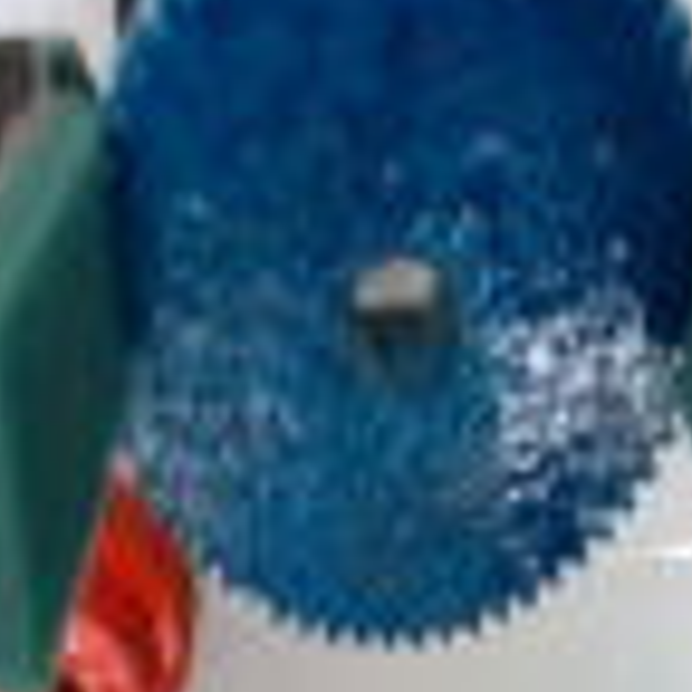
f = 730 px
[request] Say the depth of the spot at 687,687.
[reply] Approximately 0.340m.
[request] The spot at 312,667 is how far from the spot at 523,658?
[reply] Approximately 0.103m.
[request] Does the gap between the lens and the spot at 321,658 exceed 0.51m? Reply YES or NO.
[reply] NO.
